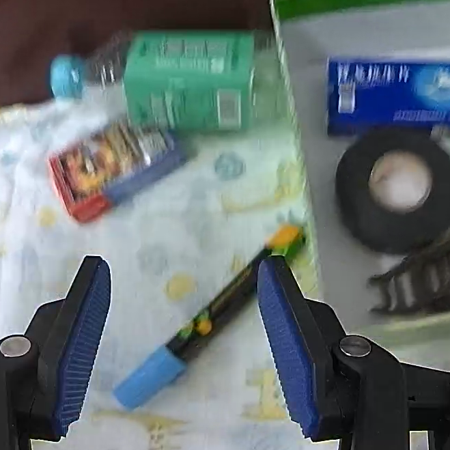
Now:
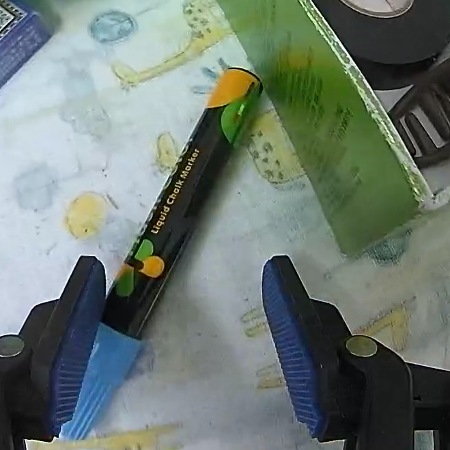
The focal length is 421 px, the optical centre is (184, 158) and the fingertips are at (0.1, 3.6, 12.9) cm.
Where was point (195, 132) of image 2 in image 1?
[256, 256]
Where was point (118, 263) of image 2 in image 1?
[187, 320]
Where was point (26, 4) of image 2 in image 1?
[175, 136]
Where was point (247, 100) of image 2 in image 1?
[292, 245]
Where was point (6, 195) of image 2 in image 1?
[133, 260]
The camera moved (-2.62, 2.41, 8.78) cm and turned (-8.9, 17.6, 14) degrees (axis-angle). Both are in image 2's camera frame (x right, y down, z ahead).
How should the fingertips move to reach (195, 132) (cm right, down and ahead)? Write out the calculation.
In image 1: (256, 256)
Lens distortion: small
With the camera's turn undone = (256, 256) rotated by (8.9, -17.6, -14) degrees = (140, 184)
Shift in x = 140 - 195 = -55 px
Pixels from centre = 140 - 184 = -44 px
Depth = (focal length · move right - pixels from centre · move ahead) / shift = (421 · (-2.62) - (-44) · 8.78) / (-55) = (-1103.02 - (-386.32)) / (-55) = -716.7 / (-55) = 13.0 cm
Right of the camera = (x - centre x) · depth / focal length = (195 - 184) · 13.0 / 421 = 0.3 cm
Down from the camera = (y - centre y) · depth / focal length = (132 - 158) · 13.0 / 421 = -0.8 cm
Offset = (right, down, depth) - fingertips = (0.3, -0.8, 13.0) - (0.1, 3.6, 12.9) = (0.2, -4.4, 0.1) cm
Between the fingers? no
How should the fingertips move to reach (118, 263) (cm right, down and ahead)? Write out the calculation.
In image 1: (187, 320)
Lens distortion: too large to triangulate
Depth by eye ≈ 13.6 cm
Right of the camera = (x - centre x) · depth / focal length = (118 - 184) · 13.6 / 421 = -2.1 cm
Down from the camera = (y - centre y) · depth / focal length = (263 - 158) · 13.6 / 421 = 3.4 cm
Offset = (right, down, depth) - fingertips = (-2.1, 3.4, 13.6) - (0.1, 3.6, 12.9) = (-2.2, -0.2, 0.7) cm
Between the fingers? maybe
